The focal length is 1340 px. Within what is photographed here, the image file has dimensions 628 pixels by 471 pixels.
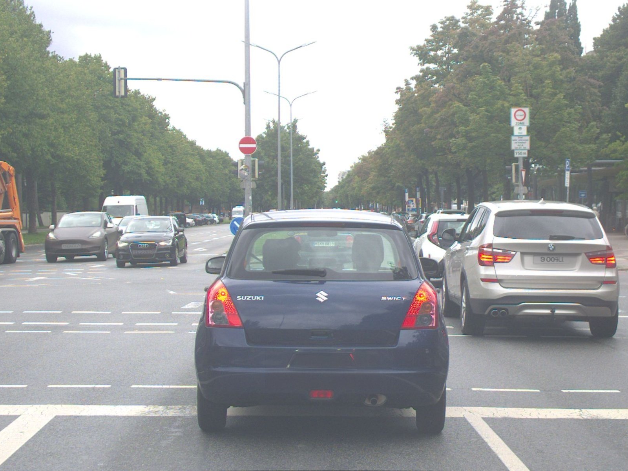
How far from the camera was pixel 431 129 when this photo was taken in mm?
76414

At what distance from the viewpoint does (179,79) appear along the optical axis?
4296 centimetres

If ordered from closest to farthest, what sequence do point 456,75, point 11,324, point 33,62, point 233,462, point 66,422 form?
1. point 233,462
2. point 66,422
3. point 11,324
4. point 33,62
5. point 456,75

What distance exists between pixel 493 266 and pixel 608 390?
12.7 feet

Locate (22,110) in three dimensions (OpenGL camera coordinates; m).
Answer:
(-13.36, 5.70, -61.57)

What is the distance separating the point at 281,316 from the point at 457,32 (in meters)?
71.2

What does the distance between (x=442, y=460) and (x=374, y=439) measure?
441mm

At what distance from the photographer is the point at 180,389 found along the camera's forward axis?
36.8 feet

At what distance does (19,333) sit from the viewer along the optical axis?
641 inches

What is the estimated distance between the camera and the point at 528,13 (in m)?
65.7

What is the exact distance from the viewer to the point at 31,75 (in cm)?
6153

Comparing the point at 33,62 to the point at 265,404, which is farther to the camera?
the point at 33,62

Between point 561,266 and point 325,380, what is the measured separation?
762cm

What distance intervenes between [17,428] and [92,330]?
7.24 metres

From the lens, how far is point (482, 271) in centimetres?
1564

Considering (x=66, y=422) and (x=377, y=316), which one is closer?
(x=377, y=316)

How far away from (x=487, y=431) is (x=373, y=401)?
1446mm

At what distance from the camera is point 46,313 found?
63.9 ft

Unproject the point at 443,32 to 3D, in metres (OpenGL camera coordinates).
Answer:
(7.65, 11.90, -79.25)

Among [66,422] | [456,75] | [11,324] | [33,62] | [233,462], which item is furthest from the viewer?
[456,75]

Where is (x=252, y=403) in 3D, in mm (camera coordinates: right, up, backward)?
(-378, -1025, -8254)

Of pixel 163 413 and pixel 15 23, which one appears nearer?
pixel 163 413

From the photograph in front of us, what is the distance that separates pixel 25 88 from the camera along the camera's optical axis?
62.1 meters
